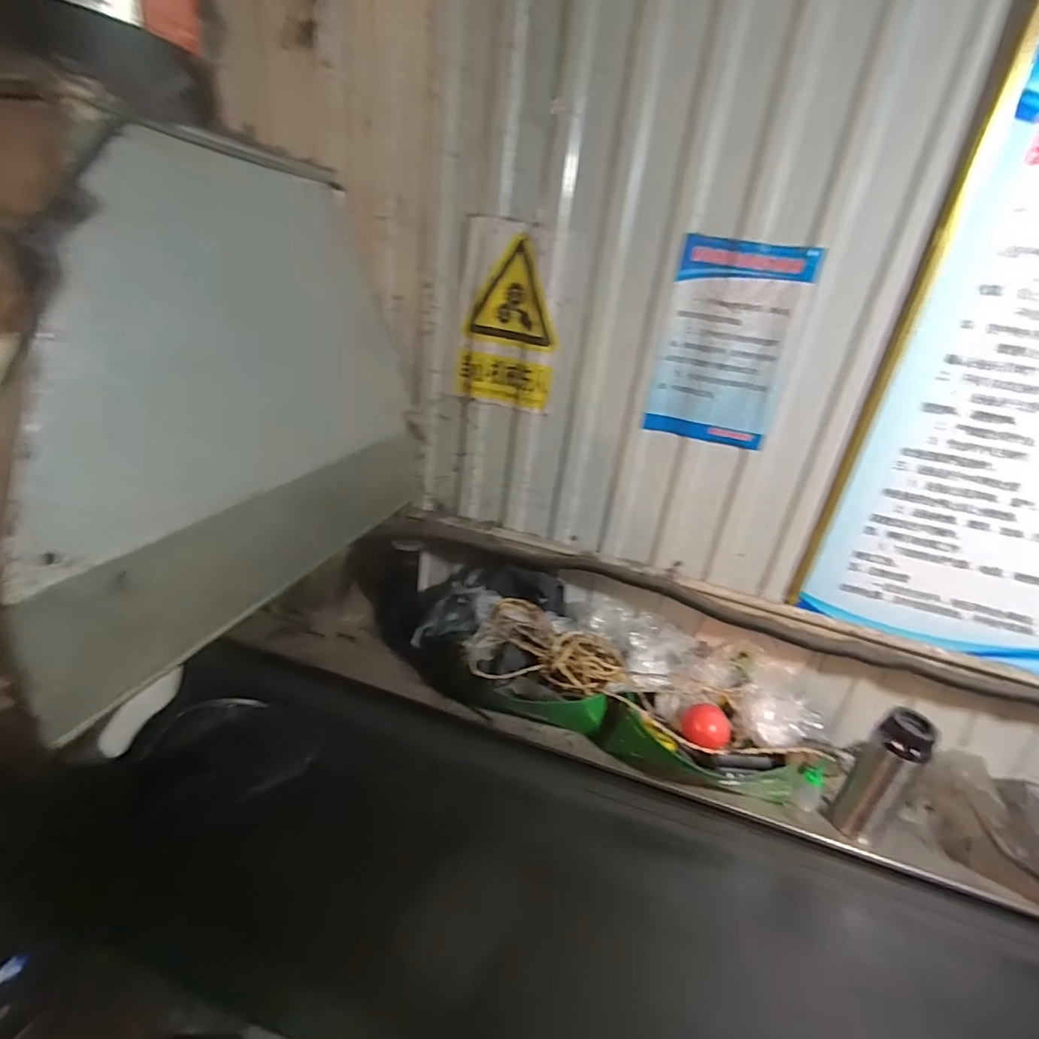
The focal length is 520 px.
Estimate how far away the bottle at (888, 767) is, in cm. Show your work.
Edge pixels: (921, 714), (845, 838)
True size ≈ 24.2 cm
Size in the image = √((921 − 845)² + (838 − 714)²) = 145 px
Distance from the camera = focal length × true size ÷ size in the image = 520 × 24.2 ÷ 145 = 86.8 cm
